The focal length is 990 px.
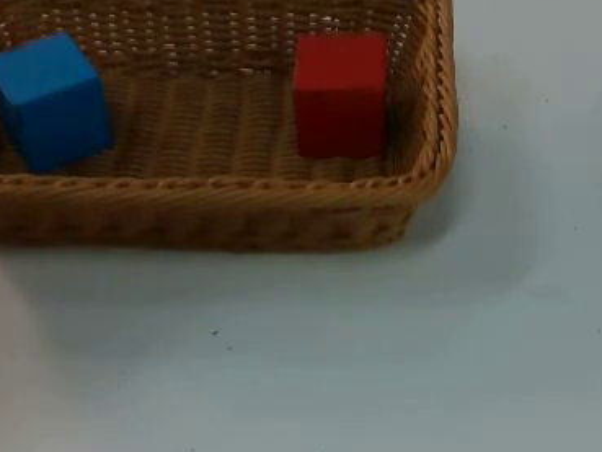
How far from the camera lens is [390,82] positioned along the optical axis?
2.001 feet

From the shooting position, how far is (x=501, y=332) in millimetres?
493

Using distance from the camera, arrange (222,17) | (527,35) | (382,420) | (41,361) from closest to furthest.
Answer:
(382,420) < (41,361) < (222,17) < (527,35)

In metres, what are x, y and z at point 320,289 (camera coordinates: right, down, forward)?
(0.010, 0.033, 0.517)

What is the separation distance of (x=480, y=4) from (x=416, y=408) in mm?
341

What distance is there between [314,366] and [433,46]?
0.193 m

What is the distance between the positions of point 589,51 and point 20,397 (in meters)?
0.417

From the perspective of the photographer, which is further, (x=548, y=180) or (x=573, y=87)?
(x=573, y=87)

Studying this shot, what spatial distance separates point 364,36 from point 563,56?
0.525ft

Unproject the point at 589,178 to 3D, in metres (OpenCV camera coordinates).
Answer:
(0.165, -0.027, 0.569)

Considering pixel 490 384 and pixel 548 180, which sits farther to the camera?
pixel 548 180

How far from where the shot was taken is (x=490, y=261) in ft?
1.728

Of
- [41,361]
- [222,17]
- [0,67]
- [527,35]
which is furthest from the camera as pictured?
[527,35]

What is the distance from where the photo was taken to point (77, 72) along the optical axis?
1.822 ft

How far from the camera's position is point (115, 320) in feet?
1.667

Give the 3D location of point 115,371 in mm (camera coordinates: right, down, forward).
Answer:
(-91, 71, 485)

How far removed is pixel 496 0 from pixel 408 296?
279mm

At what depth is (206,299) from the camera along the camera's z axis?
51.6cm

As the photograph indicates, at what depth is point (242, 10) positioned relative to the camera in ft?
2.026

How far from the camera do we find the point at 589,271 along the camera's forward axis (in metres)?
0.519

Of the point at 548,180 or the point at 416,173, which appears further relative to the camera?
the point at 548,180

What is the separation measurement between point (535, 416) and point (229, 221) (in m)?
0.180

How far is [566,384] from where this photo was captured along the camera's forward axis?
469mm
